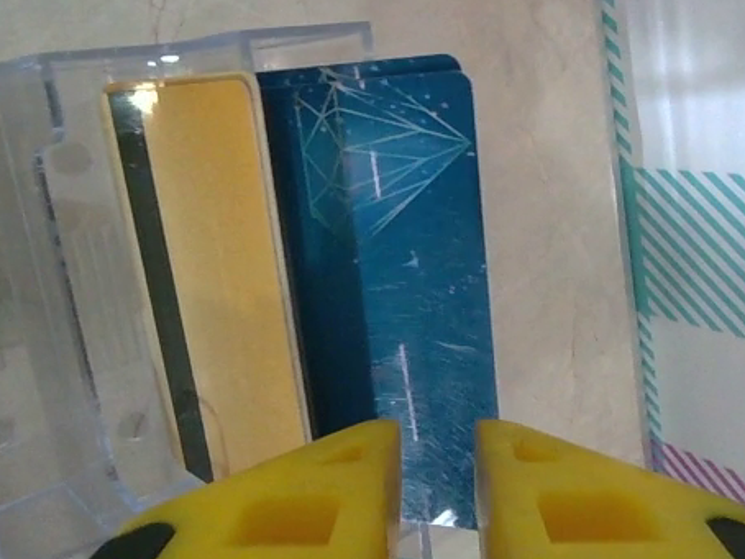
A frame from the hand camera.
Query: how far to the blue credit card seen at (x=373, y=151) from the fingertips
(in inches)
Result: 1.8 in
